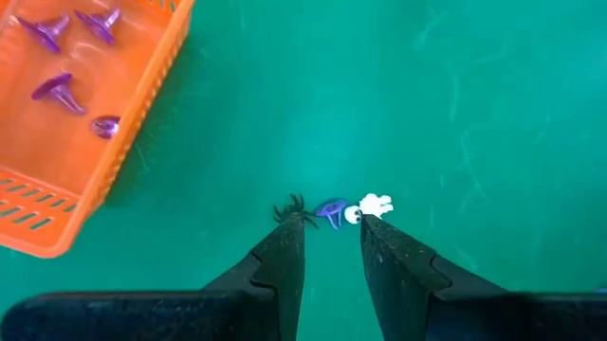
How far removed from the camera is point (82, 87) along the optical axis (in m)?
0.18

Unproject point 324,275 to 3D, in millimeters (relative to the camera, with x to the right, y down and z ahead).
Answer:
(14, 74, 221)

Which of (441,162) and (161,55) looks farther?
(441,162)

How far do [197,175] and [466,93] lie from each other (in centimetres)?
21.4

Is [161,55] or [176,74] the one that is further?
[176,74]

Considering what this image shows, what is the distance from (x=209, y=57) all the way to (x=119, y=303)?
0.19 meters

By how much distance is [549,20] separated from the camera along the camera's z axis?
0.26 m

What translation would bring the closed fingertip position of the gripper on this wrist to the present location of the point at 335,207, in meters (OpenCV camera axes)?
(0.011, 0.006, 0.109)

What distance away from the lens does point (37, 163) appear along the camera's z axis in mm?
176

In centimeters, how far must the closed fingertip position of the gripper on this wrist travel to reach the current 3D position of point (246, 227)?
11.1

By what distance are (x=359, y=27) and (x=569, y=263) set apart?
0.28m

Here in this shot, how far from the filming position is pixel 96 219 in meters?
0.19

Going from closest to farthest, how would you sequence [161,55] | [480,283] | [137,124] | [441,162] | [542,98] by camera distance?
[480,283], [161,55], [137,124], [441,162], [542,98]

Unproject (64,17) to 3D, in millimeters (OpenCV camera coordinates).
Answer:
(-140, -91, 176)

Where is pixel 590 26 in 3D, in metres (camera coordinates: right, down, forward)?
(0.254, -0.132, 0.272)

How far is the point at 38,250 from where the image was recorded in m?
0.13

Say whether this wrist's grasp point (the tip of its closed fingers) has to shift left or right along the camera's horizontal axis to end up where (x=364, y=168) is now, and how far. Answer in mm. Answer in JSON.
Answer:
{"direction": "right", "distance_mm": 33}

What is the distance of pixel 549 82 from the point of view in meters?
0.26

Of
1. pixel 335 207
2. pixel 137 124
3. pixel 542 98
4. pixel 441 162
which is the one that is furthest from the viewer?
pixel 542 98

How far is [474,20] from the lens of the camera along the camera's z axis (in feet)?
0.80

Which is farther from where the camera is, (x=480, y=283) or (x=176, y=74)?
(x=176, y=74)

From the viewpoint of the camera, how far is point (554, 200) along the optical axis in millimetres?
269

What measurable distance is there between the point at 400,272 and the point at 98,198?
0.516ft

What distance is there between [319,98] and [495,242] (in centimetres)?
19.1

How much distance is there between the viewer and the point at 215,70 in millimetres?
200

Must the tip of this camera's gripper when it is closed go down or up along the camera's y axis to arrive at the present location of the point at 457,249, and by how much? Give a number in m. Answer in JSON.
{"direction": "down", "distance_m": 0.043}

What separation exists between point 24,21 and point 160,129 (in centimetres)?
9.0
